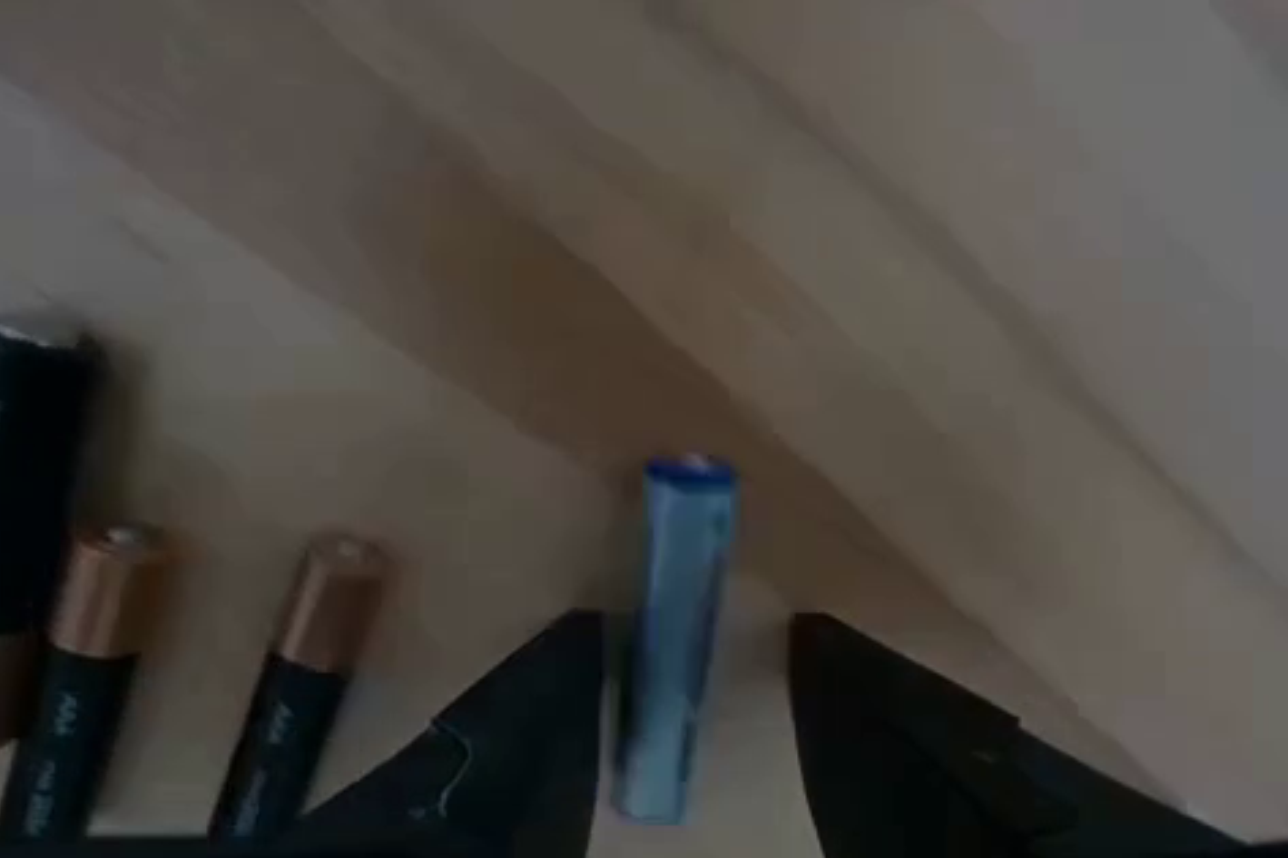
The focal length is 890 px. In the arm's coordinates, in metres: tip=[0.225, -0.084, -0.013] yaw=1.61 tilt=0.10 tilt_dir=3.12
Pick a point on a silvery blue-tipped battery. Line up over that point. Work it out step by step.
Silvery blue-tipped battery: pixel (693, 483)
Going straight down, the gripper lands at: (690, 645)
Gap right in the image: about 0.000 m
Gap up in the image: about 0.021 m
Image right, in the arm's axes = (cos(yaw), sin(yaw)) = (cos(1.61), sin(1.61)) = (-0.039, 0.999)
Image up, in the arm's axes = (-sin(yaw), cos(yaw)) = (-0.999, -0.039)
Move = gap right * image right + gap up * image up = 0.000 * (-0.039, 0.999) + 0.021 * (-0.999, -0.039) = (-0.021, -0.001) m
New position = tip + move = (0.225, -0.084) + (-0.021, -0.001) = (0.204, -0.085) m
Length of the move = sqrt((-0.021)^2 + (-0.001)^2) = 0.021 m
Lined up before moving (within 0.02 m)? 0.021 >= 0.02, so no
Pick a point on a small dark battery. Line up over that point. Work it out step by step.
Small dark battery: pixel (20, 360)
Going straight down, the gripper lands at: (690, 645)
Gap right in the image: about -0.069 m
Gap up in the image: about 0.036 m
Image right, in the arm's axes = (cos(yaw), sin(yaw)) = (cos(1.61), sin(1.61)) = (-0.039, 0.999)
Image up, in the arm's axes = (-sin(yaw), cos(yaw)) = (-0.999, -0.039)
Move = gap right * image right + gap up * image up = -0.069 * (-0.039, 0.999) + 0.036 * (-0.999, -0.039) = (-0.033, -0.070) m
New position = tip + move = (0.225, -0.084) + (-0.033, -0.070) = (0.192, -0.154) m
Length of the move = sqrt((-0.033)^2 + (-0.070)^2) = 0.077 m
Lined up before moving (within 0.02 m)? 0.077 >= 0.02, so no
